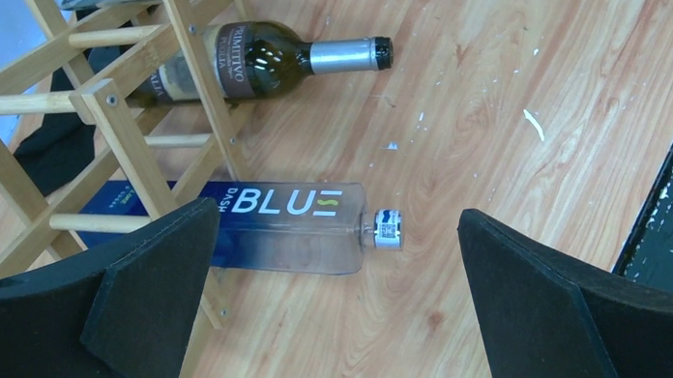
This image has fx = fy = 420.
| the blue bottle at x=289, y=214 lateral side relative to the gripper | Left. |
| lateral gap from the jaws to the wine bottle at x=255, y=64 | Left by 3.0 in. |
| the wine bottle at x=255, y=64 forward distance from tips along the gripper's axis | 8.3 in. |
| fingers to the blue bottle at x=289, y=214 forward along the tool axis | 4.1 in. |
